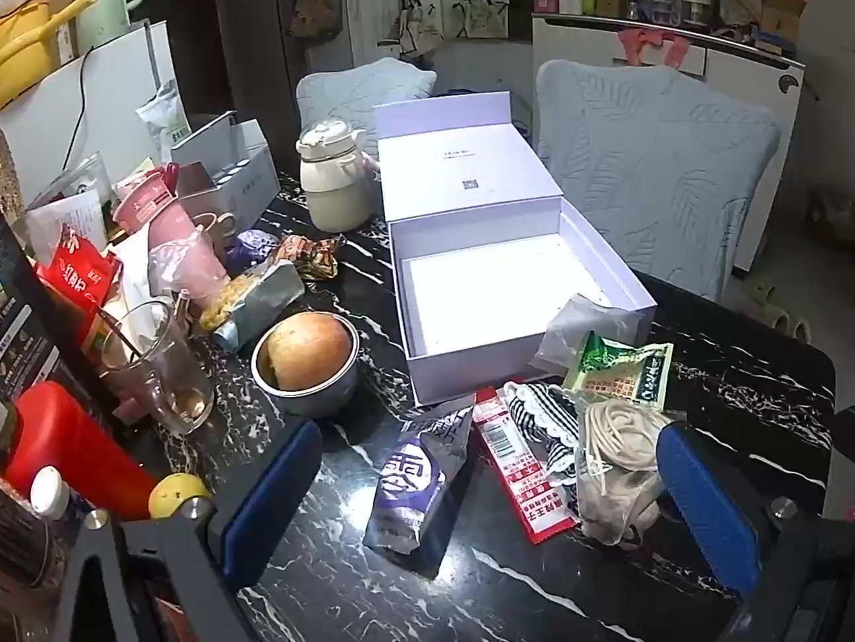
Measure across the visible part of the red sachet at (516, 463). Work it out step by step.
Physical size ~ 3.0 cm
Edge pixels: (498, 473), (534, 455)
Apparent size = sqrt((534 - 498)**2 + (473 - 455)**2) = 40 px
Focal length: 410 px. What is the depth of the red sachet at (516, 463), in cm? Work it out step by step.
Distance = focal length * physical size / apparent size = 410 * 3.0 / 40 = 30.8 cm
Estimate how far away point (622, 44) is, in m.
1.325
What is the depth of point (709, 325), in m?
0.397
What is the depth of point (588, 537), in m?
0.240
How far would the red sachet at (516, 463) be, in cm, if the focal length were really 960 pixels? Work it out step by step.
Distance = focal length * physical size / apparent size = 960 * 3.0 / 40 = 72.0 cm
